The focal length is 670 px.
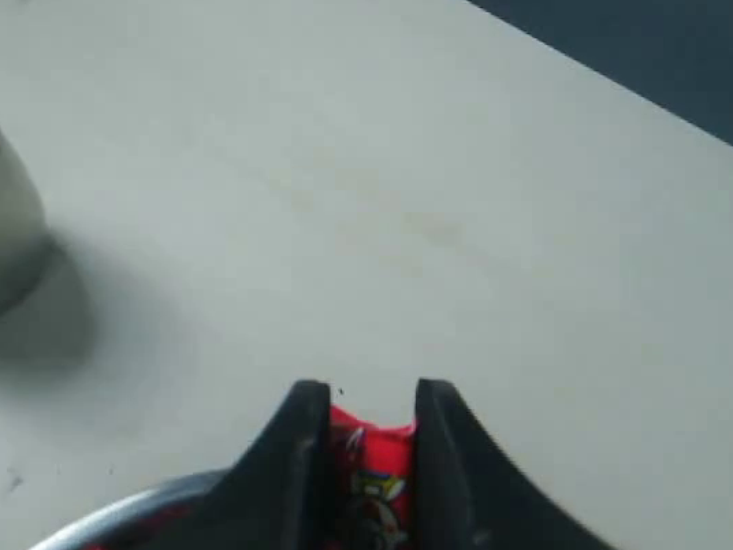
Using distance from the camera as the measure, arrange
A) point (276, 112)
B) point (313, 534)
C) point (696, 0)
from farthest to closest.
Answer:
1. point (696, 0)
2. point (276, 112)
3. point (313, 534)

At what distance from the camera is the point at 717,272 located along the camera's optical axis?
33.7 cm

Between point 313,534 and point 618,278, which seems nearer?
point 313,534

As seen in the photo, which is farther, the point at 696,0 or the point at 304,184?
the point at 696,0

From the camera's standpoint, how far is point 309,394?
10.9cm

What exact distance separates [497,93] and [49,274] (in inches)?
10.01

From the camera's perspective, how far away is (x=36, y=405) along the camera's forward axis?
26.6cm

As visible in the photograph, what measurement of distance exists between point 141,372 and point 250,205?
0.095 meters

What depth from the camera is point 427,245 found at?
0.326m

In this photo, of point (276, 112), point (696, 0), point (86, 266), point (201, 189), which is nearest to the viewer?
point (86, 266)

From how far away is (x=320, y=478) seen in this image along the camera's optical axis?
0.314 ft

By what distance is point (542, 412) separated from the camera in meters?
0.288

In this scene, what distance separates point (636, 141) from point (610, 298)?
0.111 m

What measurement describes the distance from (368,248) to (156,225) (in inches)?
3.91

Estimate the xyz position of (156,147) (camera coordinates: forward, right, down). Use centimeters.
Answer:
(33.9, -10.5, -6.4)

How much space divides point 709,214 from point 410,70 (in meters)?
0.181

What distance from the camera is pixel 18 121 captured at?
33.8 cm

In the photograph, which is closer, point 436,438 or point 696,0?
point 436,438

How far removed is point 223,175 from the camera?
33.4cm

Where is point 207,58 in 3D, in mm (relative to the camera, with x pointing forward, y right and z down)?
(376, -89, -122)

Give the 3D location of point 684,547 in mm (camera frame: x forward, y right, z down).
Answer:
(266, 123, 105)

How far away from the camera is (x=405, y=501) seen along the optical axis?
103 mm

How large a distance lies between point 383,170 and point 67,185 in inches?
6.01
